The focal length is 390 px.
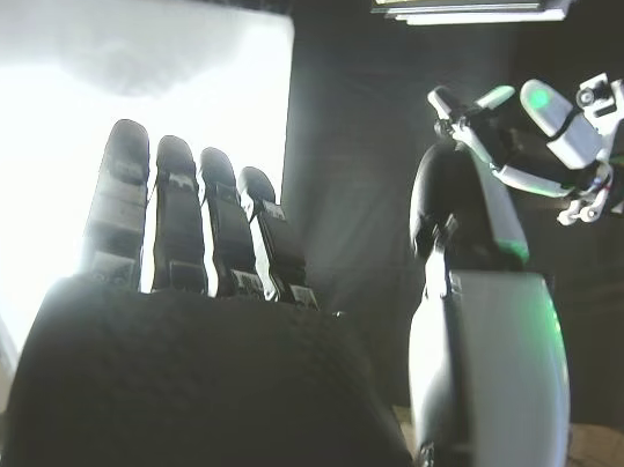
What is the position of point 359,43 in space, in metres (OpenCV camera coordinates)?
(0.100, -0.403, 0.847)

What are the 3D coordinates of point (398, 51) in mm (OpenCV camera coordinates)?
(185, -389, 853)

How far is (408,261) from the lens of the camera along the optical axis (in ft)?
3.38

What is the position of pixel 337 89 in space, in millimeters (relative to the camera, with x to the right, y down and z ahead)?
(56, -319, 885)

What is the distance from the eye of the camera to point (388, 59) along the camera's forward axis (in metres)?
0.86

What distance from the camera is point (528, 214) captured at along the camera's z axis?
100.9cm

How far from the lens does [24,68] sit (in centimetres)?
40.0

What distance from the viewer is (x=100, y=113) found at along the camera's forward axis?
469 millimetres

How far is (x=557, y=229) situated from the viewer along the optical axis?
3.280 ft

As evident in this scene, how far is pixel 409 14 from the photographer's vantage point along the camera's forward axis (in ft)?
1.24

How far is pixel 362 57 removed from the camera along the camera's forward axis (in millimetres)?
859

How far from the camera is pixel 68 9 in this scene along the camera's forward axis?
41.1cm
